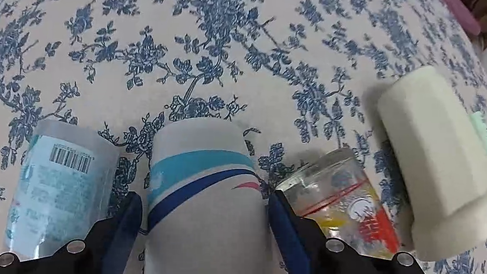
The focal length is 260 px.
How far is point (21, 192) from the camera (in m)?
0.10
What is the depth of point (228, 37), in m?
0.21
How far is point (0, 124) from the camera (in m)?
0.16
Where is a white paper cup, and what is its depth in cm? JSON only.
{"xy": [212, 255], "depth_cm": 8.7}
